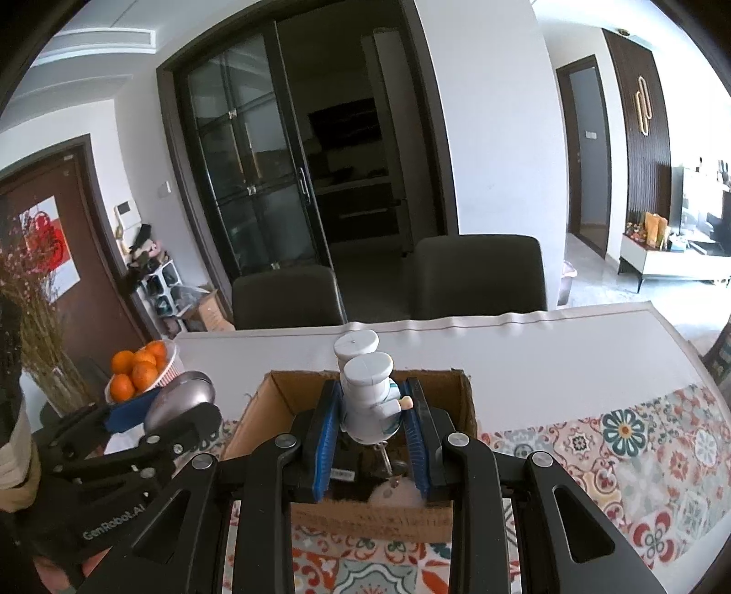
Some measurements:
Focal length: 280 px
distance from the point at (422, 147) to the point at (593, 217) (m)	2.8
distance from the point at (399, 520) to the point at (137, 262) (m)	2.1
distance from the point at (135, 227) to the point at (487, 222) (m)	2.4
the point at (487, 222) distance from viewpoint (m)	1.2
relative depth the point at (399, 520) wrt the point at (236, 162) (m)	-1.2
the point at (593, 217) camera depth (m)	2.5
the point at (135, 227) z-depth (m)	1.5
